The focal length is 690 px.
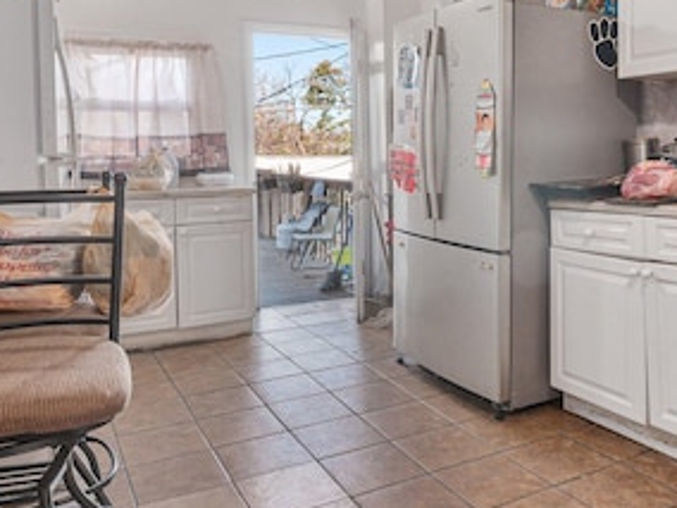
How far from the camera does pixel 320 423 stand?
9.80 ft

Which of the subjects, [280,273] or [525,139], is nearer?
[525,139]

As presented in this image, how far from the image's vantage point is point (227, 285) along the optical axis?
4269 mm

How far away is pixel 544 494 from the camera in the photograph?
2283 mm

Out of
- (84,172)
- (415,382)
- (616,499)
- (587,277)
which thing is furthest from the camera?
(84,172)

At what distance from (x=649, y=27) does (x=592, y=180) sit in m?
0.69

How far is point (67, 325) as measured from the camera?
6.37 ft

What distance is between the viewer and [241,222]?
430cm

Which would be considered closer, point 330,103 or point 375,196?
point 375,196

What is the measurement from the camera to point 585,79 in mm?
2856

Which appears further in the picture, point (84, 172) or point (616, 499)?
point (84, 172)

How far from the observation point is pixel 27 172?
2.65 metres

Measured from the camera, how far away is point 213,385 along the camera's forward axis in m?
3.54

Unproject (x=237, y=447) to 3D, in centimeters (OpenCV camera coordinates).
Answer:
(-35, 69, 282)

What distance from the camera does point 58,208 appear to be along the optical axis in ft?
10.2

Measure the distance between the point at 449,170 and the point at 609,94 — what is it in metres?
0.81

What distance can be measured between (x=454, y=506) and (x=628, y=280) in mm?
964

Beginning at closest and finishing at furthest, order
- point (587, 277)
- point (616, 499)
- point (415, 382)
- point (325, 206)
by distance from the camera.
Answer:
1. point (616, 499)
2. point (587, 277)
3. point (415, 382)
4. point (325, 206)

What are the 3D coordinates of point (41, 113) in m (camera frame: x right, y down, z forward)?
(-1.04, -0.53, 2.62)

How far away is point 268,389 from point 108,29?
2.73 metres

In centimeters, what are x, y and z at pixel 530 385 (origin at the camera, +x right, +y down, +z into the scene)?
(82, 53, 293)

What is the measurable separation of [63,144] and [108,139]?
1.94 metres

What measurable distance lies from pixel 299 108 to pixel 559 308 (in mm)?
4531
